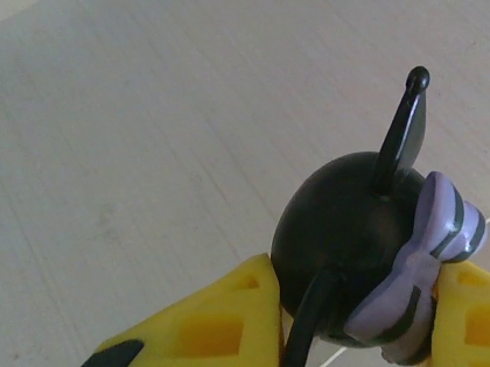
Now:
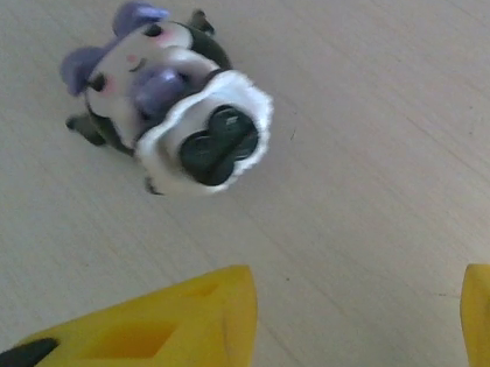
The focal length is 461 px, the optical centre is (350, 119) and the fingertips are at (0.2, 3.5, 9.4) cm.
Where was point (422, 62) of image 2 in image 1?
[412, 40]
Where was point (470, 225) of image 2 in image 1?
[427, 158]
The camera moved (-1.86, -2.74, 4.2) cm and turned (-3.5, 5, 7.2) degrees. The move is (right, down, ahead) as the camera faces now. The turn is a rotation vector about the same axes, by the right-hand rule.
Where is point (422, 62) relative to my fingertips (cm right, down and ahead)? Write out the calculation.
In image 1: (412, 40)
Lens distortion: small
Without the rotation = (412, 40) rotated by (3.5, -5, -7.2) degrees = (360, 7)
Shift in x = 360 - 422 = -62 px
Pixels from centre = 360 - 350 = 10 px
Depth = (focal length × move right - pixels from centre × move ahead) / shift = (461 × (-1.86) - 10 × 4.2) / (-62) = (-857.46 - 42) / (-62) = -899.46 / (-62) = 14.5 cm
Right of the camera = (x - centre x) × depth / focal length = (422 - 350) × 14.5 / 461 = 2.3 cm
Down from the camera = (y - centre y) × depth / focal length = (62 - 119) × 14.5 / 461 = -1.8 cm
From the fingertips = (right, down, depth) - fingertips = (2.3, -1.8, 14.5) - (0.2, 3.5, 9.4) = (2.1, -5.3, 5.1) cm
Would closing now pinch that exact spot? no
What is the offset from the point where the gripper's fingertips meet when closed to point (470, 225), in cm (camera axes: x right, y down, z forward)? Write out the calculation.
In image 1: (427, 158)
Lens distortion: small
Without the rotation = (427, 158) rotated by (3.5, -5, -7.2) degrees = (389, 122)
Shift in y = 122 - 225 = -103 px
Pixels from centre = 122 - 119 = 3 px
Depth = (focal length × move down - pixels from centre × move ahead) / shift = (461 × (-2.74) - 3 × 4.2) / (-103) = (-1263.14 - 12.6) / (-103) = -1275.74 / (-103) = 12.4 cm
Right of the camera = (x - centre x) × depth / focal length = (470 - 350) × 12.4 / 461 = 3.2 cm
Down from the camera = (y - centre y) × depth / focal length = (225 - 119) × 12.4 / 461 = 2.9 cm
From the fingertips = (right, down, depth) - fingertips = (3.2, 2.9, 12.4) - (0.2, 3.5, 9.4) = (3.0, -0.6, 3.0) cm
Would closing now pinch that exact spot? no
